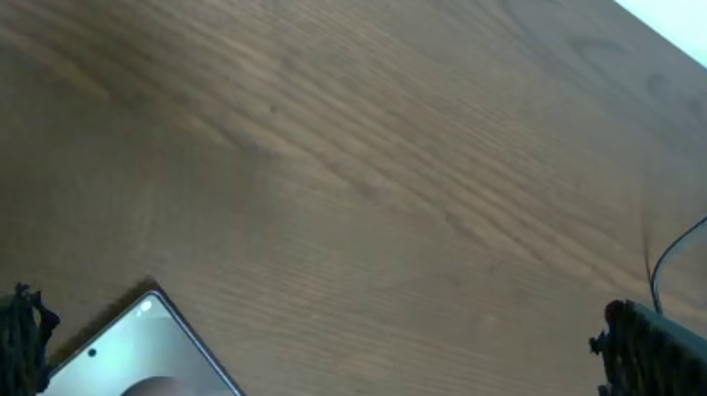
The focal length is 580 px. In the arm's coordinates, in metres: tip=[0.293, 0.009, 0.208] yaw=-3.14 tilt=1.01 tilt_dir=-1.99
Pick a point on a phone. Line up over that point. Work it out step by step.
Phone: at (141, 393)
Where the gripper would land: (72, 367)
Offset right in the image ≈ 0.033 m
Offset up in the image ≈ -0.010 m
Image right, in the arm's axes = (cos(yaw), sin(yaw)) = (cos(-3.14), sin(-3.14)) = (-1.000, -0.002)
Image up, in the arm's axes = (-sin(yaw), cos(yaw)) = (0.002, -1.000)
Move = offset right × image right + offset up × image up = 0.033 × (-1.000, -0.002) + (-0.010) × (0.002, -1.000) = (-0.033, 0.010) m
New position = tip + move = (0.293, 0.009) + (-0.033, 0.010) = (0.260, 0.019) m
Length of the move = √((-0.033)² + 0.010²) = 0.034 m
Lined up before the move (within 0.02 m)? 0.034 ≥ 0.02, so no
